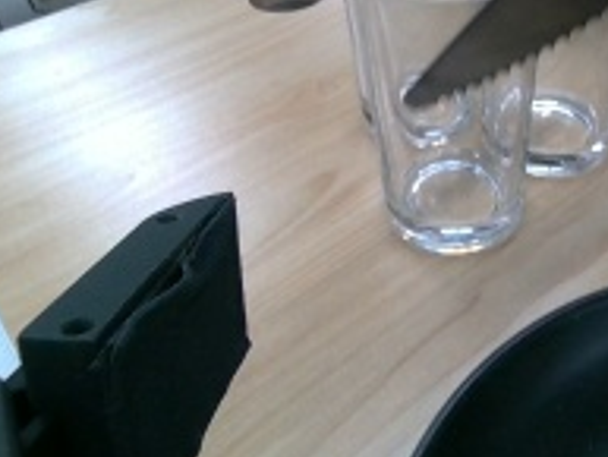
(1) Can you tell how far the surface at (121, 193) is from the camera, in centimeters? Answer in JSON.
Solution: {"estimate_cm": 32.1}
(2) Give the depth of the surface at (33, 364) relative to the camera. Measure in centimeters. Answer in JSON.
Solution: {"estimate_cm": 6.8}
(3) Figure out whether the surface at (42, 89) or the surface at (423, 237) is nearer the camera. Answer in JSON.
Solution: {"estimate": "surface at (423, 237)"}
